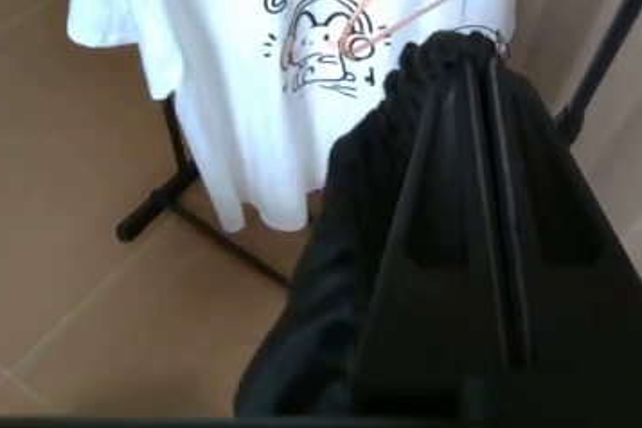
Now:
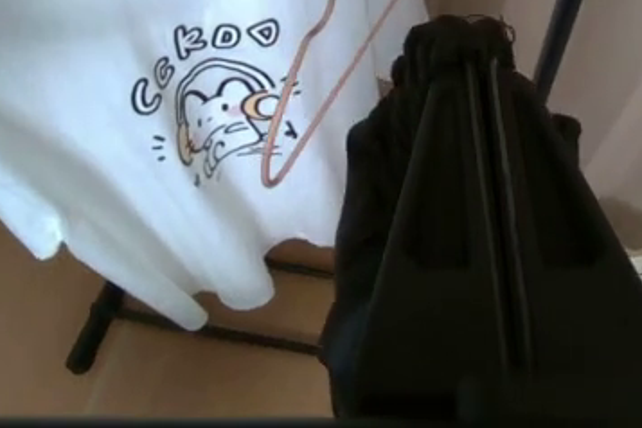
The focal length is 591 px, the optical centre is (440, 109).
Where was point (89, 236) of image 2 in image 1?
[192, 96]
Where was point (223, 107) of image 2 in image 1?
[325, 36]
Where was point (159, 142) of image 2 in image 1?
[270, 40]
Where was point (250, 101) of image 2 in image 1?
[348, 39]
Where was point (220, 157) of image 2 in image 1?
[307, 80]
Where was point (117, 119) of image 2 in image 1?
[248, 7]
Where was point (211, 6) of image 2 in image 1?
out of view
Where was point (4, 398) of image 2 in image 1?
[61, 236]
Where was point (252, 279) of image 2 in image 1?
[293, 206]
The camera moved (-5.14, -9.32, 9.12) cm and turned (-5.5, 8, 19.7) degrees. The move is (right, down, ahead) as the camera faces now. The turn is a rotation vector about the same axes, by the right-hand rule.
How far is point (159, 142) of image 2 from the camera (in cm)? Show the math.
Same point in image 1: (270, 40)
Lens distortion: small
Corrected for the turn = (270, 40) rotated by (5.5, -8, -19.7) degrees = (151, 58)
Parallax in y = 58 − 142 = -84 px
Pixels from centre = 58 − 109 = -51 px
Depth = (focal length × move down − pixels from centre × move ahead) / parallax = (591 × (-9.32) − (-51) × 9.12) / (-84) = (-5508.12 − (-465.12)) / (-84) = -5043 / (-84) = 60.0 cm
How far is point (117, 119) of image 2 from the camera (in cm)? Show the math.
Same point in image 1: (248, 7)
Lens distortion: small
Corrected for the turn = (248, 7) rotated by (5.5, -8, -19.7) degrees = (113, 32)
Parallax in y = 32 − 119 = -87 px
Pixels from centre = 32 − 109 = -77 px
Depth = (focal length × move down − pixels from centre × move ahead) / parallax = (591 × (-9.32) − (-77) × 9.12) / (-87) = (-5508.12 − (-702.24)) / (-87) = -4805.88 / (-87) = 55.2 cm
